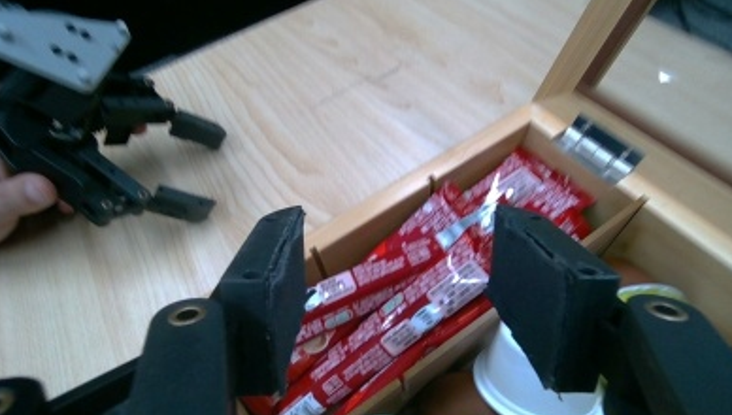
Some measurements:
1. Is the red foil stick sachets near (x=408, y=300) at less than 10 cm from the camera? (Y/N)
N
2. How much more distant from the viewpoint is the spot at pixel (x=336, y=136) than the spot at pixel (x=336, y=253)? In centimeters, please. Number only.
13.3
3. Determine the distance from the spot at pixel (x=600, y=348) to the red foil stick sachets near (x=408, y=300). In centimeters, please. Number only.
11.2
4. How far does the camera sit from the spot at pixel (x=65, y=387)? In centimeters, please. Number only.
24.1
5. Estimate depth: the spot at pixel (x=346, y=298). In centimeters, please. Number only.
18.6
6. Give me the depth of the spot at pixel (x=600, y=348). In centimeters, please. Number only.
7.1
